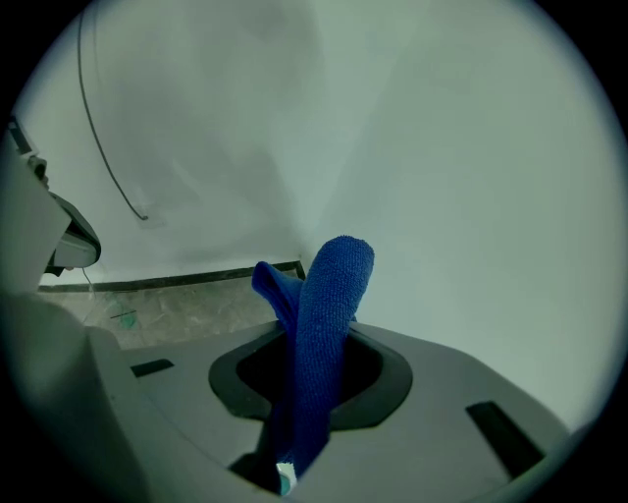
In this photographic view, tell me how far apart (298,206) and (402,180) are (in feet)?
1.093

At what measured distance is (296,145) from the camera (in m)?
0.334

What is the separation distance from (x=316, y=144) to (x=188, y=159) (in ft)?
1.048

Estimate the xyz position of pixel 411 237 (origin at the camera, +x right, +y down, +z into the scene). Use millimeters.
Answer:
(217, -26, 293)

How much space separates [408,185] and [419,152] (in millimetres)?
77

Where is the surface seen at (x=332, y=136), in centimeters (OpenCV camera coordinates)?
(4.9, -30.6, 34.2)

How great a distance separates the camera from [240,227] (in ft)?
1.536

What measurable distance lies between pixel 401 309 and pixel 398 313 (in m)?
0.015

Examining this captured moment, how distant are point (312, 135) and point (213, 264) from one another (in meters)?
0.592

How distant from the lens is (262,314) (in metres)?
0.620

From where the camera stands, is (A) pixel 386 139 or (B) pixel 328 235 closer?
(A) pixel 386 139

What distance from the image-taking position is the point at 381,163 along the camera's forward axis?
0.332 meters

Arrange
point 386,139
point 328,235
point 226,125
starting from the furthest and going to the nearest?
point 328,235 → point 386,139 → point 226,125

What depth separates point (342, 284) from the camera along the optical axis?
3.32 inches

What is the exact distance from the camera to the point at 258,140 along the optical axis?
0.948 ft

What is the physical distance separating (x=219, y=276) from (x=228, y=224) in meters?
0.312

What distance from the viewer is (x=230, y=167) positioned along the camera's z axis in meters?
0.309

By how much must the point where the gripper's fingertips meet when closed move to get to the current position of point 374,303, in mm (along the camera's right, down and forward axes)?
(180, 102, 286)

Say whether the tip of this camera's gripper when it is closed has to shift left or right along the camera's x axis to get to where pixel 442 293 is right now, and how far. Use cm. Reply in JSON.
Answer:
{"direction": "right", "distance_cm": 26.7}

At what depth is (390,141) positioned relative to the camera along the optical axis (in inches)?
11.71

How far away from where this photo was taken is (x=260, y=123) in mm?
259

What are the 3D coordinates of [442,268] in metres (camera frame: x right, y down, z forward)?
(0.255, 0.040, 0.239)

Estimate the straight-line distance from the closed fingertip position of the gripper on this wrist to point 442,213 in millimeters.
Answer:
311

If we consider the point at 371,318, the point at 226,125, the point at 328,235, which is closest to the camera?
the point at 226,125

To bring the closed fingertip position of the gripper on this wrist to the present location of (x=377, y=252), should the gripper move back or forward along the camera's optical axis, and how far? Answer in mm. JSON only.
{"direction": "forward", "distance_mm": 272}

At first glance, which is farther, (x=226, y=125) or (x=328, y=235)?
(x=328, y=235)

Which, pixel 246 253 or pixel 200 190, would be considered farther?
pixel 246 253
